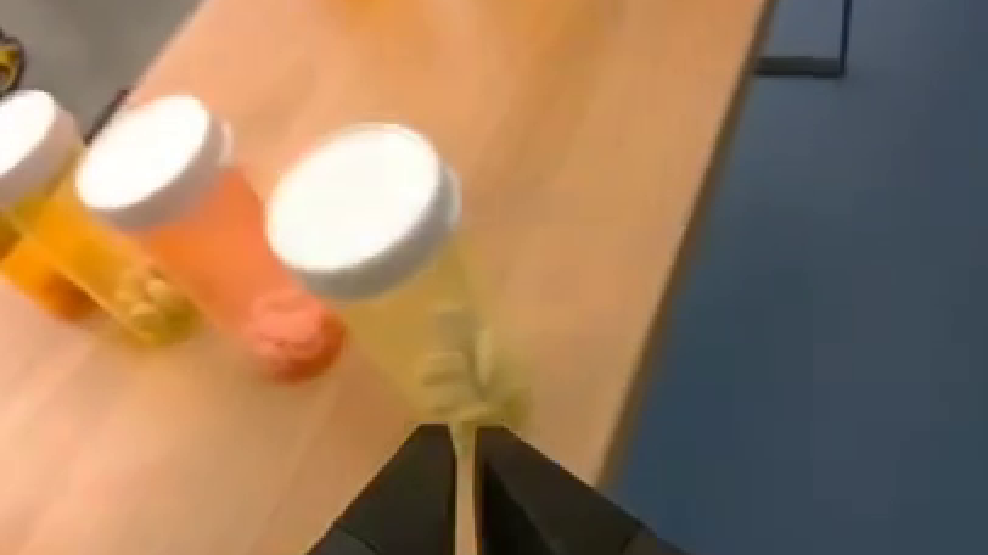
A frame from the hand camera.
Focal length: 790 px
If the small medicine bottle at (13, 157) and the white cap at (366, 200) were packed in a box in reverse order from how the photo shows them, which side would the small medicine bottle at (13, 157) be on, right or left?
right
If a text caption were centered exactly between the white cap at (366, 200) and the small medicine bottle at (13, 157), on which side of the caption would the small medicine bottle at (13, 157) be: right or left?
left
